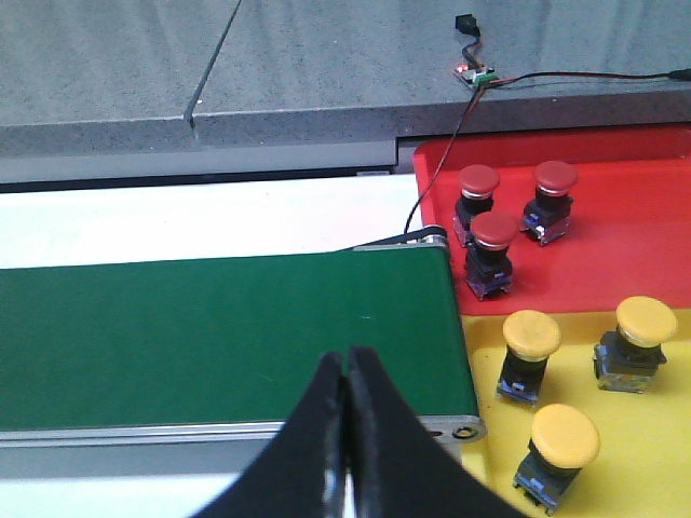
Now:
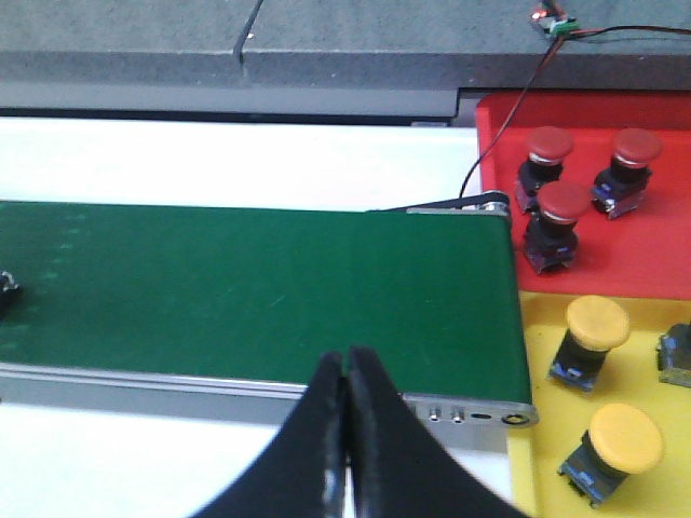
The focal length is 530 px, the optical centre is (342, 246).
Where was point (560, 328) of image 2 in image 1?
[503, 347]
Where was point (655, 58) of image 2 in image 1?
[565, 101]
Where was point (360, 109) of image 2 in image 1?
[307, 162]
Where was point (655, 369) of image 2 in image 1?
[594, 378]
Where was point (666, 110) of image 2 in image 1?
[582, 146]
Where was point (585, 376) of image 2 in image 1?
[528, 388]
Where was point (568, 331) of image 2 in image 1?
[507, 347]
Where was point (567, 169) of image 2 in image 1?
[497, 203]
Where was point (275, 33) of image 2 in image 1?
[223, 98]
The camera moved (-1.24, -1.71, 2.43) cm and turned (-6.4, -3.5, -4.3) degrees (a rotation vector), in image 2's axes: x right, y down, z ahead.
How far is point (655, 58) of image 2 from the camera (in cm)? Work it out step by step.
In image 1: (565, 101)
Lens distortion: small
Without the rotation = (565, 101) rotated by (6.4, 3.5, 4.3) degrees = (627, 50)
Shift in x = 627 - 655 = -28 px
Pixels from centre = 627 - 342 = 285 px
Depth = (focal length * move right - pixels from centre * move ahead) / shift = (530 * (-1.24) - 285 * 2.43) / (-28) = (-657.2 - 692.55) / (-28) = -1349.75 / (-28) = 48.2 cm
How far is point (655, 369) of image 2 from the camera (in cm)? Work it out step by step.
In image 1: (594, 378)
Lens distortion: small
Without the rotation = (594, 378) rotated by (6.4, 3.5, 4.3) degrees = (620, 339)
Shift in x = 620 - 655 = -35 px
Pixels from centre = 620 - 342 = 278 px
Depth = (focal length * move right - pixels from centre * move ahead) / shift = (530 * (-1.24) - 278 * 2.43) / (-35) = (-657.2 - 675.54) / (-35) = -1332.74 / (-35) = 38.1 cm
